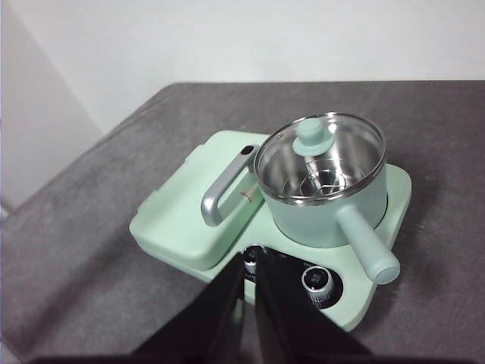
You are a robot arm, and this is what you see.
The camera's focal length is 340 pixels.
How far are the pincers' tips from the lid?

31.3 centimetres.

